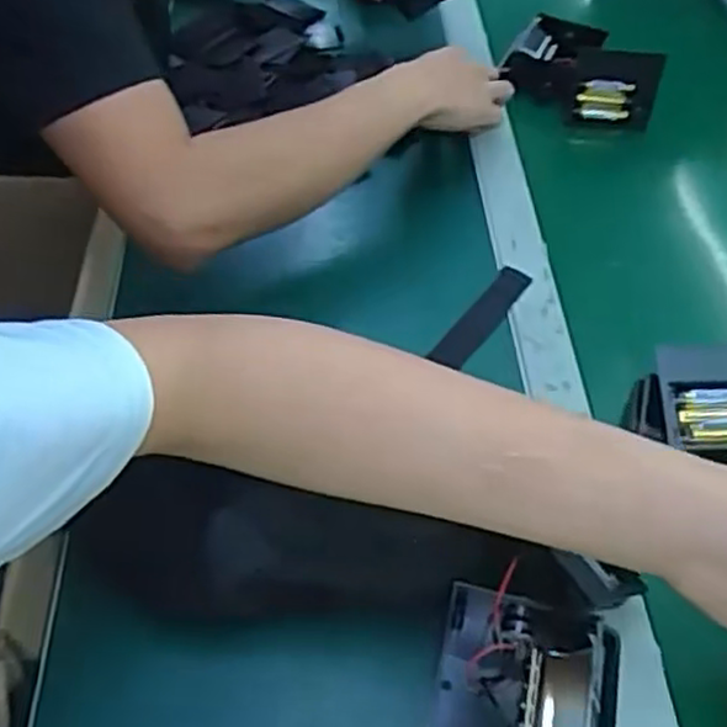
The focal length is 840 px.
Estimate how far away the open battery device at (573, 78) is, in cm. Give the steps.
Endpoints: (511, 46), (654, 104)
Real span ~ 15.3 cm
Span in pixels = sqrt((654 - 511)**2 + (104 - 46)**2) = 154 px
Distance from the camera = focal length * real span / span in pixels = 840 * 15.3 / 154 = 83.5 cm
